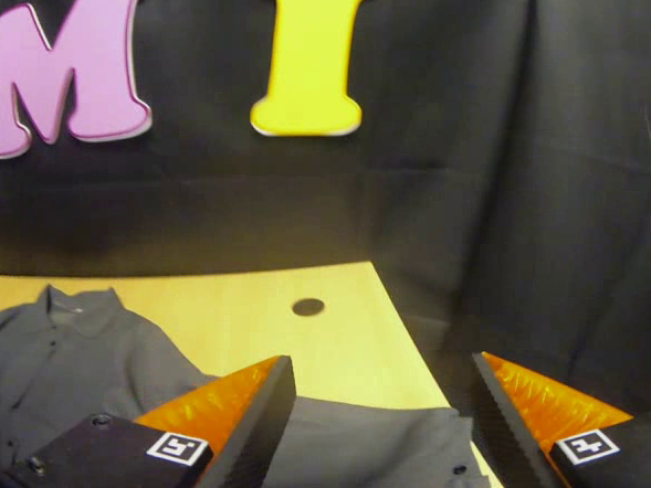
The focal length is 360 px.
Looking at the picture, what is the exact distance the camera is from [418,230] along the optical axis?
64.1 cm

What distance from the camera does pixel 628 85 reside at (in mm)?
303

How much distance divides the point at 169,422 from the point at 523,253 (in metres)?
0.558

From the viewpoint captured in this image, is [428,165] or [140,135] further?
[428,165]

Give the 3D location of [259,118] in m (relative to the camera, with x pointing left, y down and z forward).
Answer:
(0.101, -0.203, 0.480)

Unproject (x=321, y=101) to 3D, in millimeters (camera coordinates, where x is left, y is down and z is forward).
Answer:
(11, -234, 475)

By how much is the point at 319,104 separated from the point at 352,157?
113mm

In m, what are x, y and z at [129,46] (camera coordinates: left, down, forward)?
(0.297, -0.302, 0.375)

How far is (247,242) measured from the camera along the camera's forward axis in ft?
2.044

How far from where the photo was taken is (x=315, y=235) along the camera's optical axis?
2.089ft

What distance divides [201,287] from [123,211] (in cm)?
20.9

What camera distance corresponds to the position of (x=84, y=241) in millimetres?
565

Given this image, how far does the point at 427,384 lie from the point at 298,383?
15.7 cm

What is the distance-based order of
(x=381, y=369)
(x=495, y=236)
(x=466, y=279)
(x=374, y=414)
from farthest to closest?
(x=466, y=279) > (x=495, y=236) > (x=381, y=369) > (x=374, y=414)

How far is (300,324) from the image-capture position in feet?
1.729

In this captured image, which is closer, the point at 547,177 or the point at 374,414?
the point at 374,414

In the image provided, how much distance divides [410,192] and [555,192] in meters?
0.250

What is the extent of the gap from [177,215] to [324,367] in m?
0.361

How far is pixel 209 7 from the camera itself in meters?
0.367

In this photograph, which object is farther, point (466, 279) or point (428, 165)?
point (466, 279)

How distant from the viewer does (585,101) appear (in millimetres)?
368

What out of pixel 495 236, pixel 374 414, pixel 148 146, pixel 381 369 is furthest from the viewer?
pixel 495 236

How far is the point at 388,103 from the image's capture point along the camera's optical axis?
495mm
